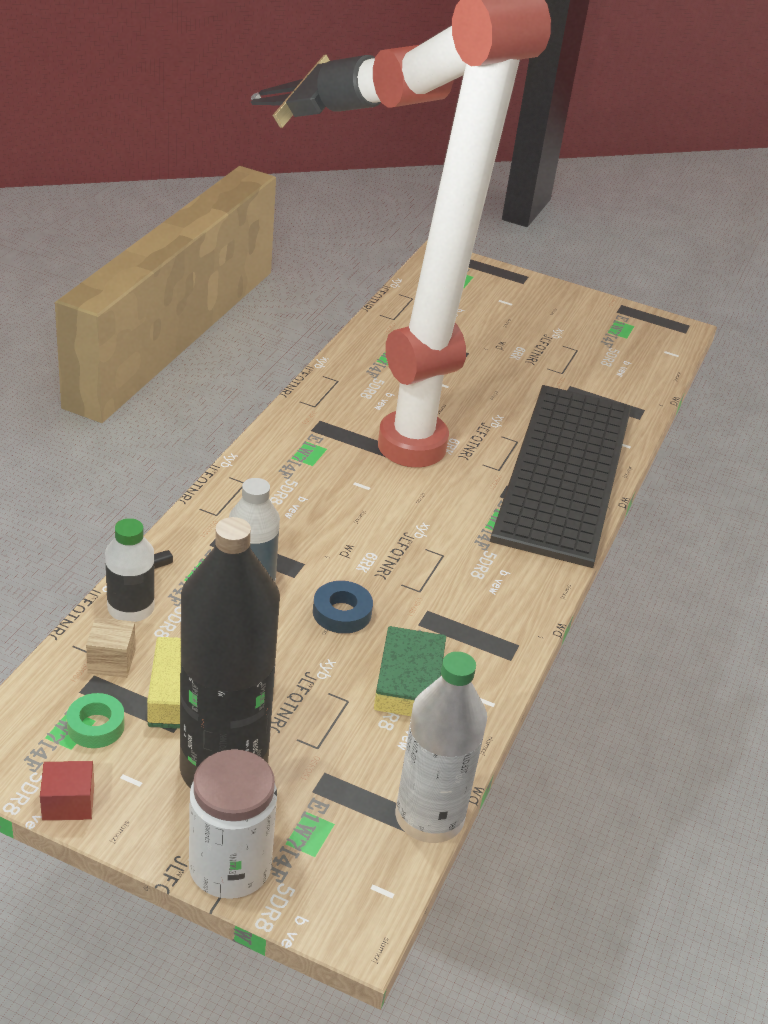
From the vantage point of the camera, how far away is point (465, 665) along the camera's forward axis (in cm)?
118.8

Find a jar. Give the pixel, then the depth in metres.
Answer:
[232,823], 1.156 metres

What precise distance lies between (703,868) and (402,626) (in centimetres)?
84.5

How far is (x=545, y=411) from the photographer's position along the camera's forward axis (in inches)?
73.23

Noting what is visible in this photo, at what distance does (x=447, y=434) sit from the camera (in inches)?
69.55

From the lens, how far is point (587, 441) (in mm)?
1820

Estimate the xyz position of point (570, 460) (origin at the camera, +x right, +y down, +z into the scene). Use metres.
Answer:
(0.247, -0.068, 1.777)

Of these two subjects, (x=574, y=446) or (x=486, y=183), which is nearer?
(x=486, y=183)

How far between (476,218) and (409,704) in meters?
0.559

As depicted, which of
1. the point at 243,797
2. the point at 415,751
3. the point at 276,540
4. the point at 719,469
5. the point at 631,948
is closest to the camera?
the point at 243,797

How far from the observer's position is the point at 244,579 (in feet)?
3.804

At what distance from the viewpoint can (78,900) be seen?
1.926 m

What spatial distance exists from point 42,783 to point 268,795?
24.0 centimetres

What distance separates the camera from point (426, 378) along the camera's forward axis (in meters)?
1.684

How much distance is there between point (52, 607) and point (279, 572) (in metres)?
0.934

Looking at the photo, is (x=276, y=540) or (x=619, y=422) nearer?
(x=276, y=540)

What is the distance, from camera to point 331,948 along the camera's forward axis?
1.197m

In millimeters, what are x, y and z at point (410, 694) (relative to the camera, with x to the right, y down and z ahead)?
(28, 191, 1401)
